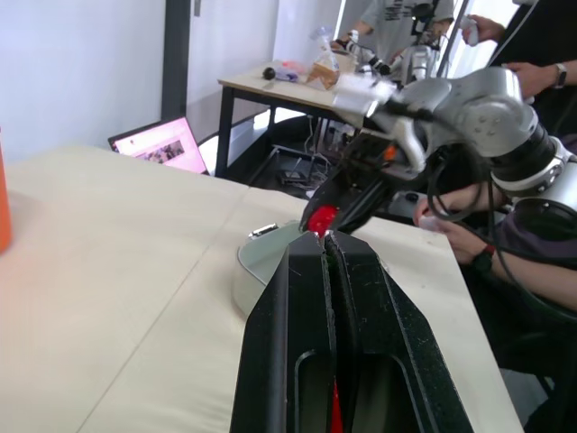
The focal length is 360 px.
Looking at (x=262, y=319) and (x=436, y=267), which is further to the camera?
(x=436, y=267)

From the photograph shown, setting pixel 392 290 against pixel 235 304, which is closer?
pixel 392 290

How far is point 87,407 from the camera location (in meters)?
0.292

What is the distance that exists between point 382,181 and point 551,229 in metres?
0.183

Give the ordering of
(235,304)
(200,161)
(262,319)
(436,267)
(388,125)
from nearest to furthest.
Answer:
(262,319) → (388,125) → (235,304) → (436,267) → (200,161)

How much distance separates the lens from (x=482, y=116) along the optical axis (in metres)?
0.284

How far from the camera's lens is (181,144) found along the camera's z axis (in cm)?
102.9

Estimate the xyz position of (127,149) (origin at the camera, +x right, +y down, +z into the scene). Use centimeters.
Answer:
(-40.0, -15.8, 86.9)

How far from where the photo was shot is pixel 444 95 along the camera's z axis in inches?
11.44

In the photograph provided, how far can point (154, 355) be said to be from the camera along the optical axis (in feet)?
1.132

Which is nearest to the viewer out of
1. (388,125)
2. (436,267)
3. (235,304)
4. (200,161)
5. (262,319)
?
(262,319)

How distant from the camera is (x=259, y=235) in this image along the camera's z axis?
0.419 metres

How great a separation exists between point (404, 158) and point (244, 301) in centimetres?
22.1

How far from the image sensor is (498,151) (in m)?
0.303

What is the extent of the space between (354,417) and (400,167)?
0.808 feet

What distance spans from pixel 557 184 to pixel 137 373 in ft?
1.394

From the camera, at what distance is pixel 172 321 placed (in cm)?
38.5

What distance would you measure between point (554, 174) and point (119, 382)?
436 millimetres

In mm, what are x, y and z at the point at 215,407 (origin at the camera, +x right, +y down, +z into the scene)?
(-66, 171, 311)

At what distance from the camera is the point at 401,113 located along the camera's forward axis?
0.280m

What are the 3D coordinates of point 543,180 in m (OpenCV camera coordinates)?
(0.231, -0.030, 0.322)

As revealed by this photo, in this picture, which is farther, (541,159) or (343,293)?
(541,159)

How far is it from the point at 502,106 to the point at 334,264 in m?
0.275
